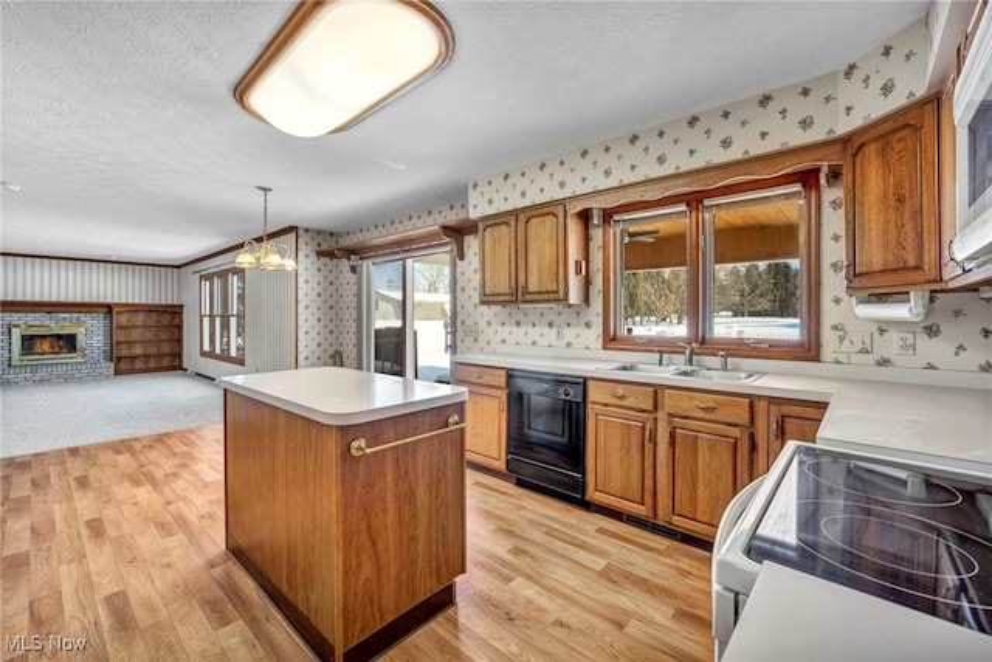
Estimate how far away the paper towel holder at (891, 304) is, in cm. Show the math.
Edges: (852, 309), (928, 305)
True size ~ 35.2 cm
Size in pixels = sqrt((928 - 852)**2 + (309 - 305)**2) = 76 px
Focal length ~ 440 px
Distance from the camera = focal length * true size / size in pixels = 440 * 35.2 / 76 = 203.8 cm
